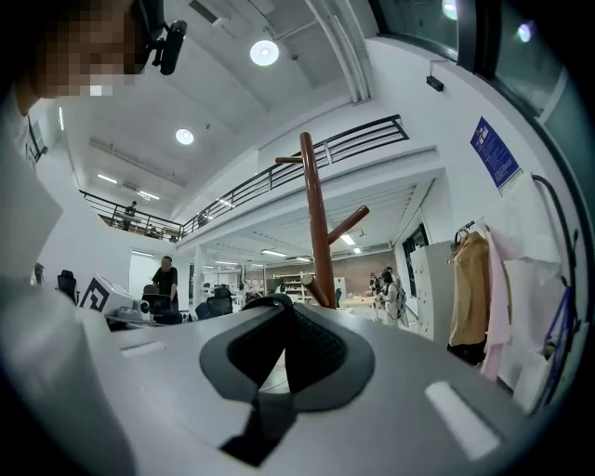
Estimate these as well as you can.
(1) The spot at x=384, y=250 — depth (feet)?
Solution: 18.7 ft
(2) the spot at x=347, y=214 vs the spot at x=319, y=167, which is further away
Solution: the spot at x=347, y=214
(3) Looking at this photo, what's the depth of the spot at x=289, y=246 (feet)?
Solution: 16.0 ft
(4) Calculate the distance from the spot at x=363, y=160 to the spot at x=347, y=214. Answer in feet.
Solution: 4.9 ft
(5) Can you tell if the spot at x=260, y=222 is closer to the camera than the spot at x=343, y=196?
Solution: no
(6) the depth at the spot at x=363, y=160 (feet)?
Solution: 5.3 ft
